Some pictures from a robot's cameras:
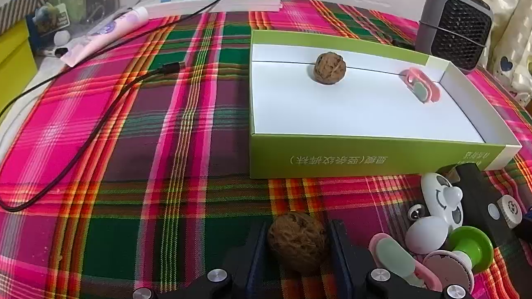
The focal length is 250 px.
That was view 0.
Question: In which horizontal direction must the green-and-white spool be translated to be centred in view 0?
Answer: Left

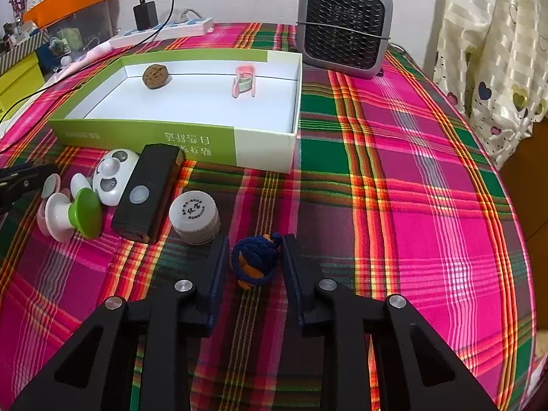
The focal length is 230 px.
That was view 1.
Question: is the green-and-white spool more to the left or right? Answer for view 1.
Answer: Left

